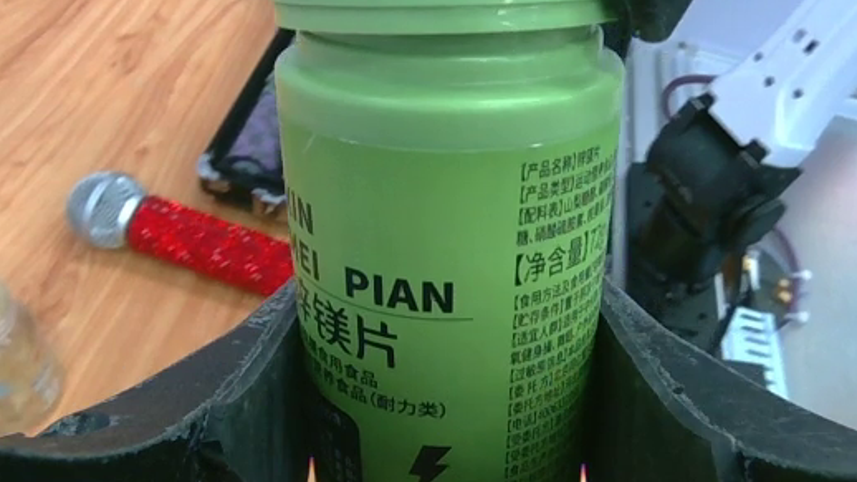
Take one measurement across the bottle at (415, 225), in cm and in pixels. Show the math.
Actual size ≈ 4.4 cm
Edges: (292, 234), (609, 212)
Size in pixels = √((609 − 292)² + (234 − 212)²) = 318 px
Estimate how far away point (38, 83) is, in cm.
57.2
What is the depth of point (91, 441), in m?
0.063
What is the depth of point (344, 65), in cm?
8.5
